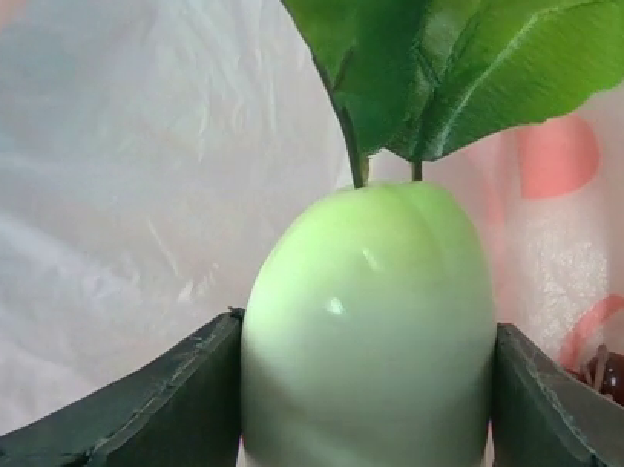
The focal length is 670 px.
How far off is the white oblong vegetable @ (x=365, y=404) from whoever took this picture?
4.6 inches
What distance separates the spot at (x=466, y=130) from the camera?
4.9 inches
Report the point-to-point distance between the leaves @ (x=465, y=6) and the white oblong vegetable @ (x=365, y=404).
2.9 inches
